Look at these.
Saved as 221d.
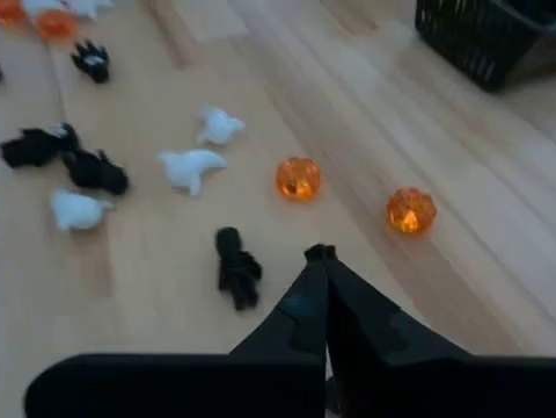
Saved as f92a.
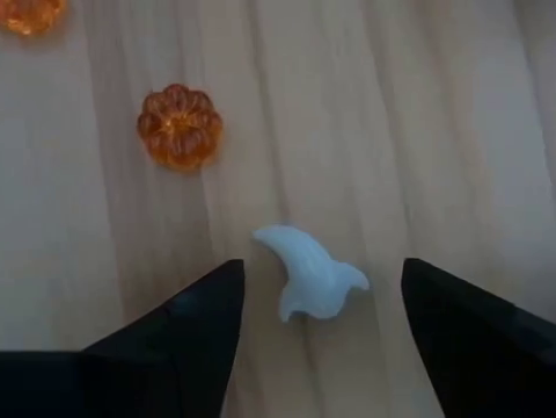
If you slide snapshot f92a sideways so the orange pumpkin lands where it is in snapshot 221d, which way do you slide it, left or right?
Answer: Right.
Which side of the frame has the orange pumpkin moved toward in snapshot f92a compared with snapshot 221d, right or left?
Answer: Left.
